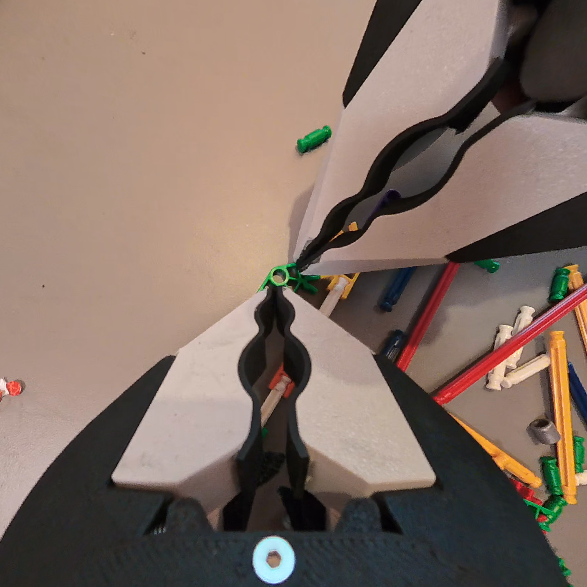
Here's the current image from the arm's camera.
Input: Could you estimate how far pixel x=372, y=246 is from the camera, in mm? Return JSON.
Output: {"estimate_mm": 122}
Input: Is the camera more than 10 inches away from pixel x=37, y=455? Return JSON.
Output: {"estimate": false}
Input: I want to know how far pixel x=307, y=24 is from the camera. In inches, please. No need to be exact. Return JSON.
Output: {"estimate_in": 7}
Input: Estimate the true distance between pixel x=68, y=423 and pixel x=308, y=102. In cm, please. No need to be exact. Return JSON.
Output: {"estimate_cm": 19}
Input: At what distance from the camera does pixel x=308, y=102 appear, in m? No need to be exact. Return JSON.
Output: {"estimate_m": 0.18}
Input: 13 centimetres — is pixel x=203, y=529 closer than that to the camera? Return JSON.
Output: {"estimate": true}
